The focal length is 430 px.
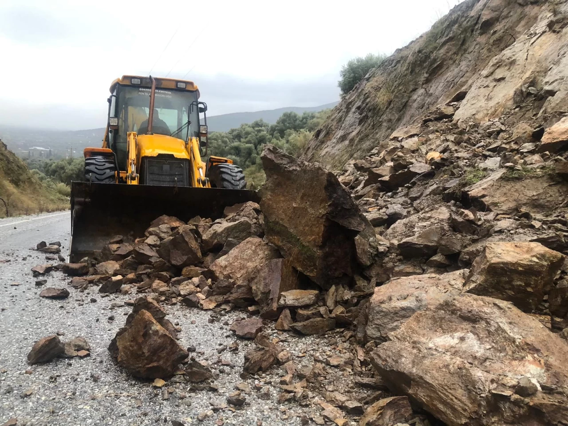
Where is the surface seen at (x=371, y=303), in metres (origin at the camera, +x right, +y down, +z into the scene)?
(0.74, 0.77, 3.62)

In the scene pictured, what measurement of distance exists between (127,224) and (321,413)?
506 centimetres

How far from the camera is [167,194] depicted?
704 centimetres

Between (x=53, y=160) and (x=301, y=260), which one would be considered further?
(x=53, y=160)

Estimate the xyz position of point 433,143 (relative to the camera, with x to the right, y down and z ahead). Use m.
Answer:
(2.84, -1.33, 8.16)

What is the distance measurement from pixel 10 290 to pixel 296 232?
3307mm

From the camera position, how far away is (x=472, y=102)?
354 inches

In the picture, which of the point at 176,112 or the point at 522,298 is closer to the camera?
the point at 522,298

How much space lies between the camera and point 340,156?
13641mm

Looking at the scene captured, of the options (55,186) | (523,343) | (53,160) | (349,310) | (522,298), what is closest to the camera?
(523,343)

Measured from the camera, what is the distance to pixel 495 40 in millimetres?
10781

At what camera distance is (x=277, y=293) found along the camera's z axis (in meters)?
4.43

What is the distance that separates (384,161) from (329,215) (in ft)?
14.3

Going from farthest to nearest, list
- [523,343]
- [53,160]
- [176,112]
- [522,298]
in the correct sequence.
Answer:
1. [53,160]
2. [176,112]
3. [522,298]
4. [523,343]

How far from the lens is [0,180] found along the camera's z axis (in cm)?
2377

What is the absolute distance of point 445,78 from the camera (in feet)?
39.3

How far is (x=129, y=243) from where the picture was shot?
668 centimetres

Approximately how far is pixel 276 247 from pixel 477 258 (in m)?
2.49

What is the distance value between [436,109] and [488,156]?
4.04 meters

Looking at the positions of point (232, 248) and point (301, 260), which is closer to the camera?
point (301, 260)

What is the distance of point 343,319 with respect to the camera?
159 inches

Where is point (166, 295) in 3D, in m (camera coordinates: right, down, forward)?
(-1.34, 0.95, 4.90)

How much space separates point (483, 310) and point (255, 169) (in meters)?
22.7
